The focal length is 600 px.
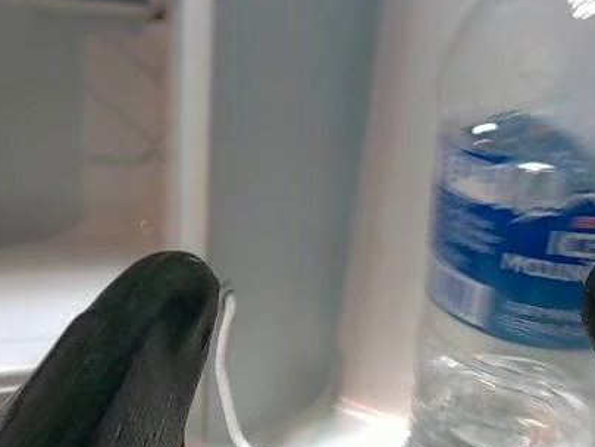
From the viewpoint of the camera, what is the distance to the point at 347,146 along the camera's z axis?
0.215 meters

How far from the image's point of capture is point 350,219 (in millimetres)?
227

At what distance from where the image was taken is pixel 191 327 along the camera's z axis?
0.088 meters

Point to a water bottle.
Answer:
[547,287]

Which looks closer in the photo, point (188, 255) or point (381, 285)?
point (188, 255)

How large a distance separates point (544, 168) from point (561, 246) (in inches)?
0.70

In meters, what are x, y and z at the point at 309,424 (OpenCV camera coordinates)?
(0.005, 0.079, 0.234)

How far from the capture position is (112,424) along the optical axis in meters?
0.063

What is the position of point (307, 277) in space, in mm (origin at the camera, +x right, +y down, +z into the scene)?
(4, 20, 218)

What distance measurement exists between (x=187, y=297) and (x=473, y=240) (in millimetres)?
80

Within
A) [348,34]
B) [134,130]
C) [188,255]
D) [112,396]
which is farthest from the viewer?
[134,130]

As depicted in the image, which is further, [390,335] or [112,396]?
[390,335]

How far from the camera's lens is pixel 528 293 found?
0.441 ft

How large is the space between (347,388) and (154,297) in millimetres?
182

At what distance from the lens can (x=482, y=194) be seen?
138 millimetres

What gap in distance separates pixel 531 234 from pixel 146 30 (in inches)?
15.22

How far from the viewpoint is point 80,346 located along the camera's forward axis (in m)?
0.069

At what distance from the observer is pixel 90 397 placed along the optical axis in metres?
0.062
